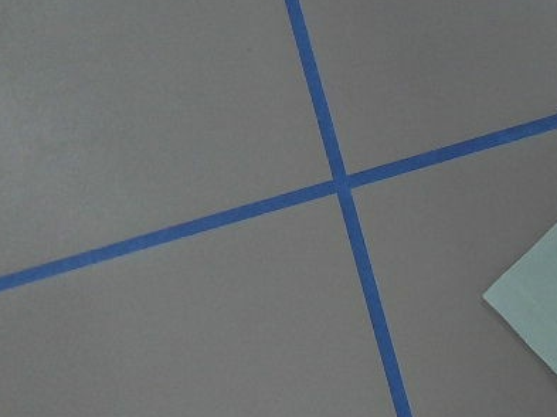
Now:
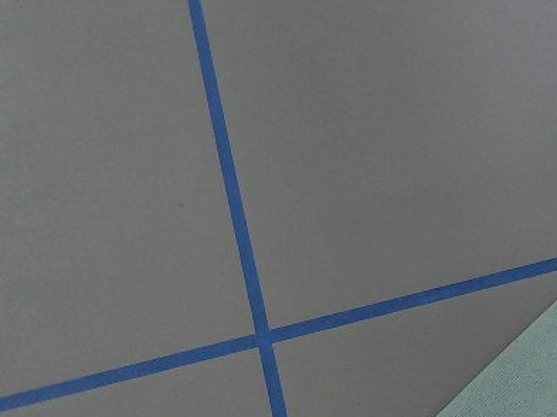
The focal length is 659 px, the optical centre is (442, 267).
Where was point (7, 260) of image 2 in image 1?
[85, 115]
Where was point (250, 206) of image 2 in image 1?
[319, 47]
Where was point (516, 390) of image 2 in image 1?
out of view
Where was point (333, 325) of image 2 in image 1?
[412, 168]
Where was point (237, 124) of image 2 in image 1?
out of view
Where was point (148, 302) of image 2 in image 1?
[224, 151]
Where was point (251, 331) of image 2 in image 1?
[329, 177]
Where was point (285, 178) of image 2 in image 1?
[354, 15]
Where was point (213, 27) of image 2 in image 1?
out of view
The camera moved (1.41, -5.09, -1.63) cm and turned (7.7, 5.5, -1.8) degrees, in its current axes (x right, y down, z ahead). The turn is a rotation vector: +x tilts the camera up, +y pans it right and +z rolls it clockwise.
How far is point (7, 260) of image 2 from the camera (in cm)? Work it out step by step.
In image 1: (85, 115)
Lens distortion: small
Corrected for the turn = (85, 115) rotated by (-7.7, -5.5, 1.8) degrees = (12, 188)
Disparity in y = 188 - 260 = -72 px
Pixels from centre = 188 - 267 = -79 px
Depth = (focal length * move down - pixels from centre * move ahead) / disparity = (659 * (-5.09) - (-79) * (-1.63)) / (-72) = (-3354.31 - 128.77) / (-72) = -3483.08 / (-72) = 48.4 cm
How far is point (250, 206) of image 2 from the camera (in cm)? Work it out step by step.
In image 1: (319, 47)
Lens distortion: small
Corrected for the turn = (319, 47) rotated by (-7.7, -5.5, 1.8) degrees = (263, 133)
Disparity in y = 133 - 206 = -73 px
Pixels from centre = 133 - 267 = -134 px
Depth = (focal length * move down - pixels from centre * move ahead) / disparity = (659 * (-5.09) - (-134) * (-1.63)) / (-73) = (-3354.31 - 218.42) / (-73) = -3572.73 / (-73) = 48.9 cm
